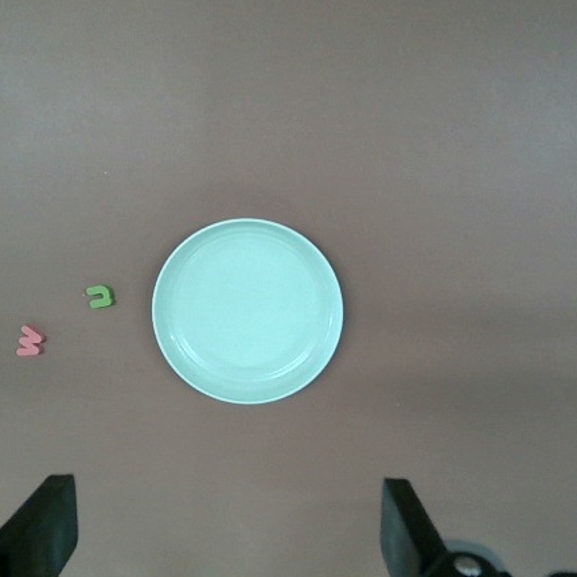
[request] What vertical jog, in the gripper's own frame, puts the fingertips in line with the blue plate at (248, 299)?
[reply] 15 millimeters up
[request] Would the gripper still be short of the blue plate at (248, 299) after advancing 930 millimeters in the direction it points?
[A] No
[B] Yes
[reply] [A]
